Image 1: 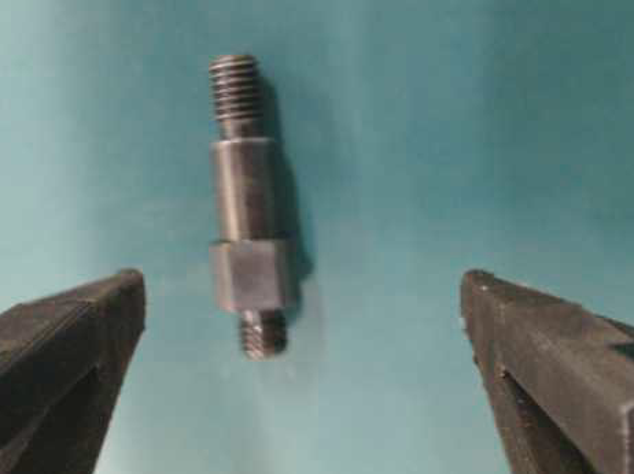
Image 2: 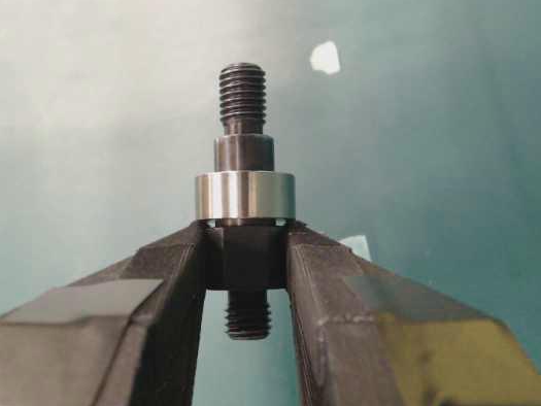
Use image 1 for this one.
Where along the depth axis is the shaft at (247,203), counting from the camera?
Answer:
19.2 cm
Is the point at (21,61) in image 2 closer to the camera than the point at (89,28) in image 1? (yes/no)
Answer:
no
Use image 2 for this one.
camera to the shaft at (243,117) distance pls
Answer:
16.2 cm
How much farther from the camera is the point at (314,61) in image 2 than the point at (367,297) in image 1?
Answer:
6.9 cm
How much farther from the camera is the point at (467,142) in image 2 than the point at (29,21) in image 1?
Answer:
6.2 cm
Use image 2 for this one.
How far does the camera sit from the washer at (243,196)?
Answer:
15.6 cm
